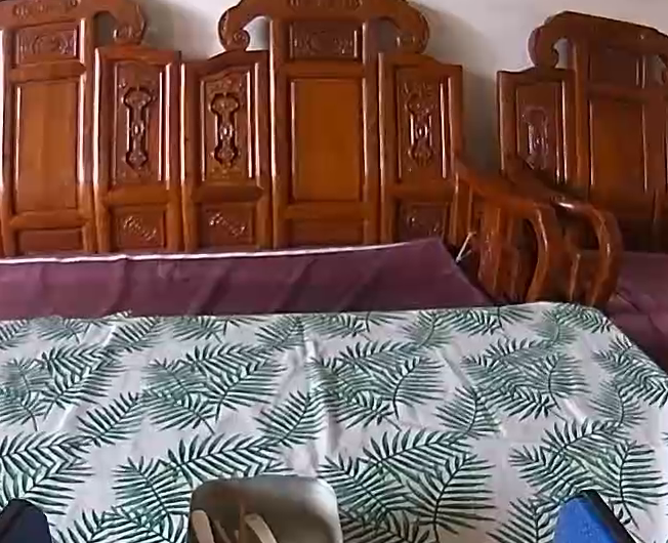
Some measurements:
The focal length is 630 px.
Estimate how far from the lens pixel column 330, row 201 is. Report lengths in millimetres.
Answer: 1561 mm
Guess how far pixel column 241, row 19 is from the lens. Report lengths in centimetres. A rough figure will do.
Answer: 147 cm
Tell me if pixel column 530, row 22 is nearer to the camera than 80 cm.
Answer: no
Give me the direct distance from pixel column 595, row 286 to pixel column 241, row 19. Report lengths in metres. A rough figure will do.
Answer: 1.03 m
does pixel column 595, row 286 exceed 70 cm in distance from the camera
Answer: yes
